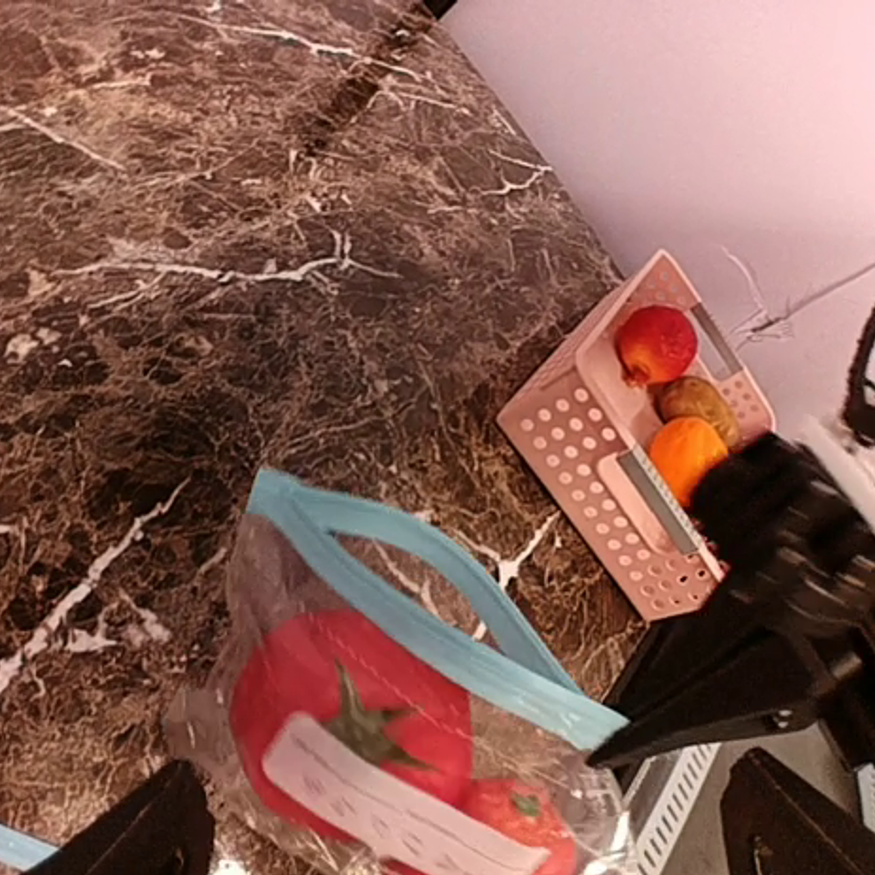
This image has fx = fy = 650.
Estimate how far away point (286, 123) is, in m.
0.414
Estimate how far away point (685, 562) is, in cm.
40.3
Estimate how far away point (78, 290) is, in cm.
26.7
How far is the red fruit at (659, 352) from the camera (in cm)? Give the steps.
Actual size ≈ 6.9 cm
Opposite edges: (645, 309), (669, 380)
Apparent size = √((669 - 645)² + (380 - 309)²) = 75 px
Distance from the camera = focal length × actual size / apparent size = 650 × 6.9 / 75 = 59.8 cm
